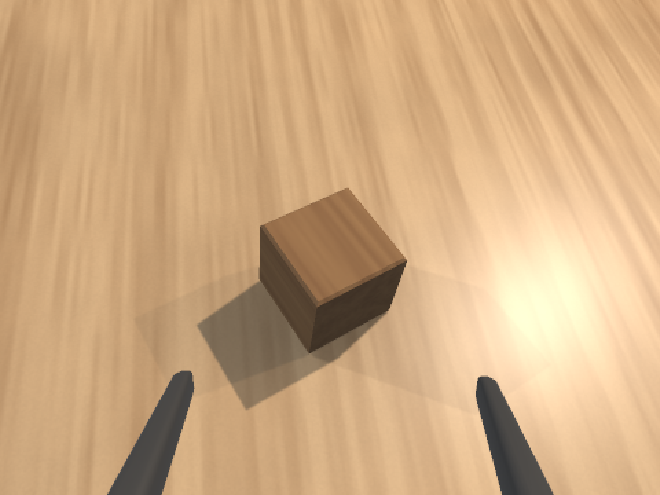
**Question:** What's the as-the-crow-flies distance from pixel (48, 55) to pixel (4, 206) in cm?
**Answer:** Somewhere around 6.9 centimeters.

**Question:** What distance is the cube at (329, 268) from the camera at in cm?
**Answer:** Estimated at 15.0 centimeters.

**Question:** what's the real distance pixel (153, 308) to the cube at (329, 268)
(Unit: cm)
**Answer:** 5.3 centimeters or so.

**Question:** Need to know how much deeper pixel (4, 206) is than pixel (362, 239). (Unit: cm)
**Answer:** Pixel (4, 206) is farther by 2.7 centimeters.

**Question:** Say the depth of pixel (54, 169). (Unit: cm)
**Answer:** Approximately 19.3 centimeters.

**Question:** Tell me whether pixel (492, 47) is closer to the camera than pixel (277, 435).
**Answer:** no

